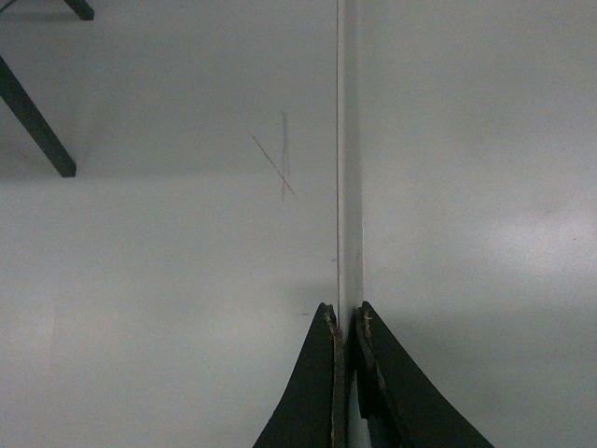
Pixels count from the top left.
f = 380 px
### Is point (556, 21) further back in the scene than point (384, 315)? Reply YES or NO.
YES.

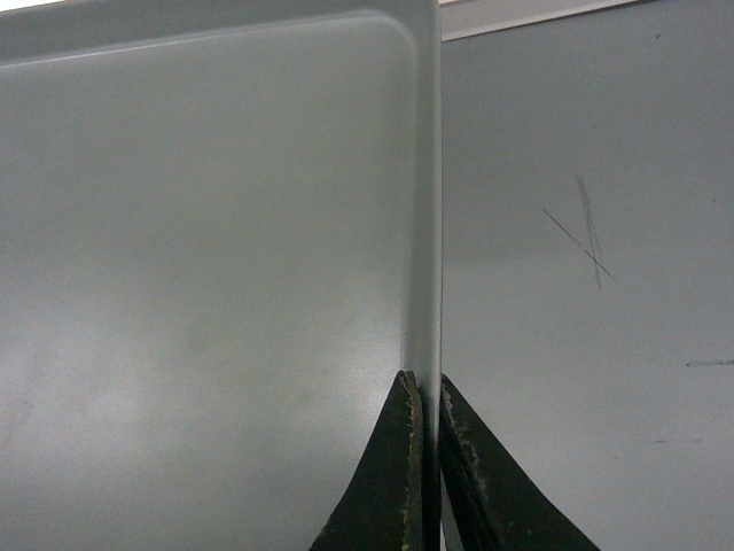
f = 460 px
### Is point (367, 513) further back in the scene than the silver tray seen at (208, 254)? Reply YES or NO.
NO.

